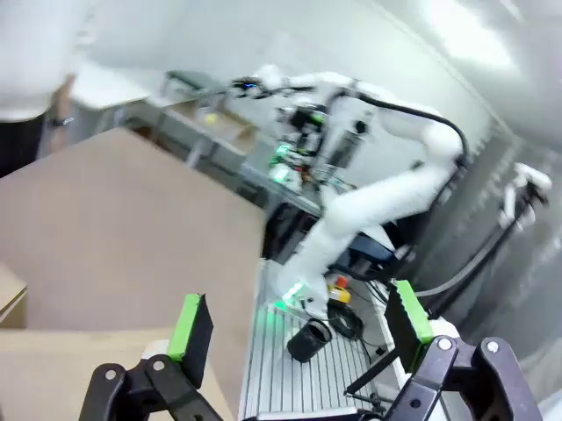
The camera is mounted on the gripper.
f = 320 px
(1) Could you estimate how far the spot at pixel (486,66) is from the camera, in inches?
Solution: It's roughly 91.5 in from the lens.
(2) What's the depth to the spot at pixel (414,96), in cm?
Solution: It's 305.4 cm away.
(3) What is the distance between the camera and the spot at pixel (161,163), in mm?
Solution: The spot at pixel (161,163) sits about 911 mm away.
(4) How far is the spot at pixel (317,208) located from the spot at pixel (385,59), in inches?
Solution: Around 78.5 in, point to point.
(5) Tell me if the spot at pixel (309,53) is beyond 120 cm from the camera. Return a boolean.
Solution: true
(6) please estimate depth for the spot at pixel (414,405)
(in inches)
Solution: Close to 2.6 in.
